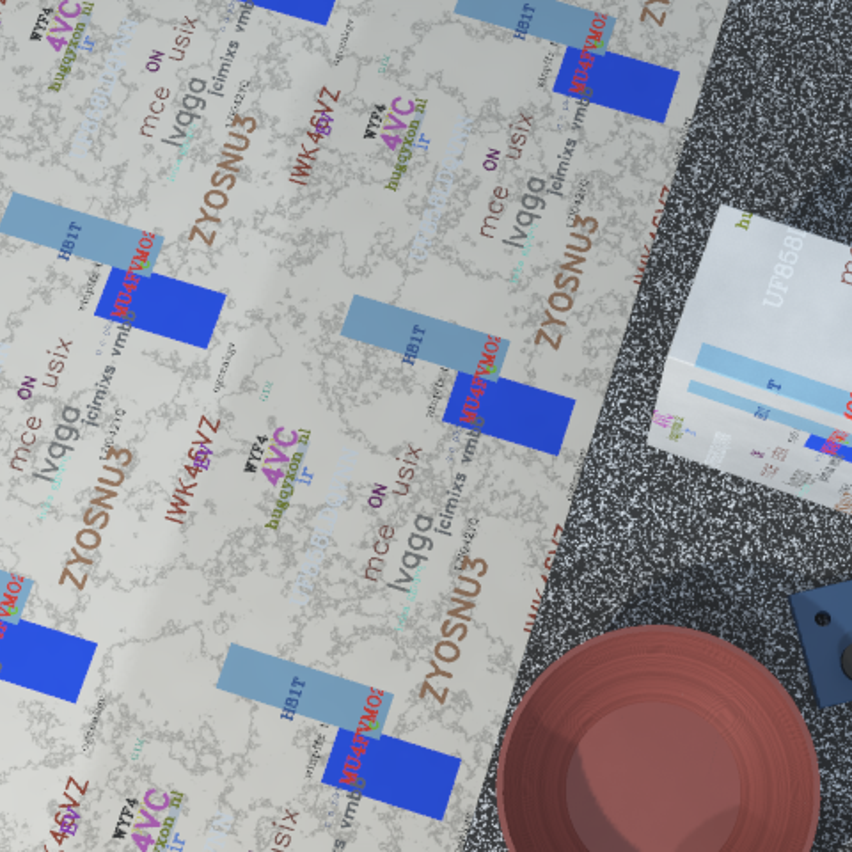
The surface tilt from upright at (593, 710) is 44°.
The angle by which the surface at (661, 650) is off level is 57°.
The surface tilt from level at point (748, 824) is 47°.
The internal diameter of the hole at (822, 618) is 1 cm.
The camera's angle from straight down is 14°.
